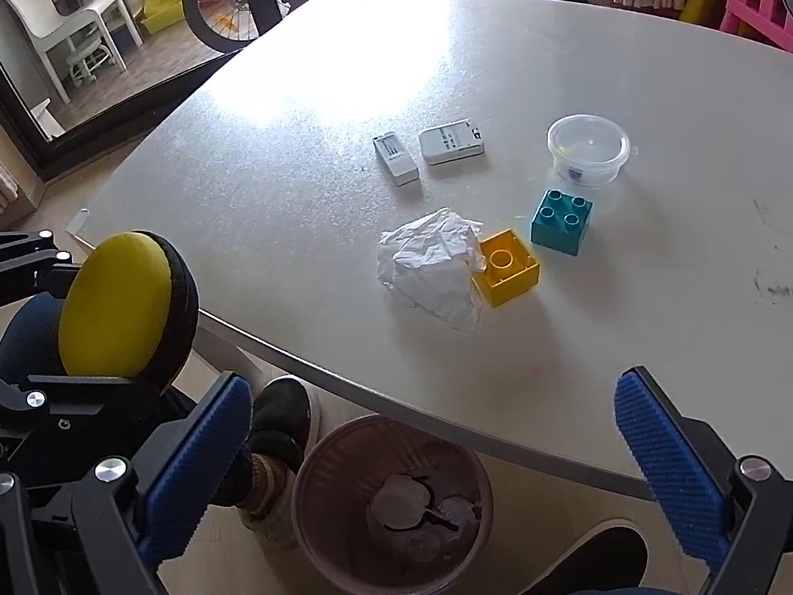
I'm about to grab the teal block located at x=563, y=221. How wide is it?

Something like 1.3 inches.

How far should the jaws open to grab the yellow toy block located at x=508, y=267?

Approximately 1.5 inches.

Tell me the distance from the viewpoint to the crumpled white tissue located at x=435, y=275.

About 9.6 inches from the camera.

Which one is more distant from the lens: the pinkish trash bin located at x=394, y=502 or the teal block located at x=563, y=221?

The pinkish trash bin is more distant.

